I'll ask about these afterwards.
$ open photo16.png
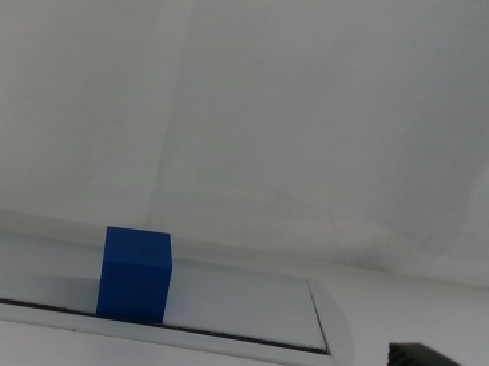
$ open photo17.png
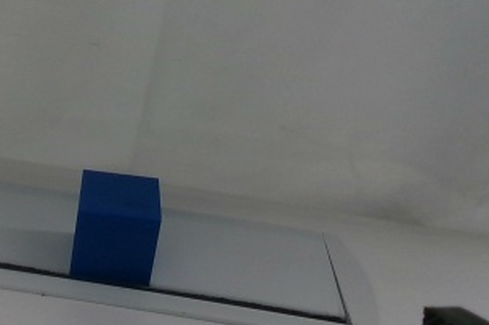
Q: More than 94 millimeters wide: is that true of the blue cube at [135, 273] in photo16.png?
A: No.
